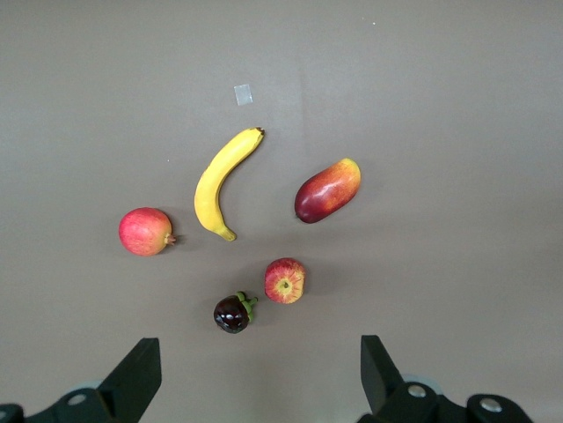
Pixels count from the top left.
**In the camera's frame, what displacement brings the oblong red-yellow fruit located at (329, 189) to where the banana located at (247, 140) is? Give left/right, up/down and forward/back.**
Left: 12.3cm / up: 7.6cm / forward: 1.1cm.

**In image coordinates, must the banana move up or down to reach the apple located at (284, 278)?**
Down.

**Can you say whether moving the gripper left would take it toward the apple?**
No.

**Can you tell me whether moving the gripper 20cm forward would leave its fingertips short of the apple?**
Yes.

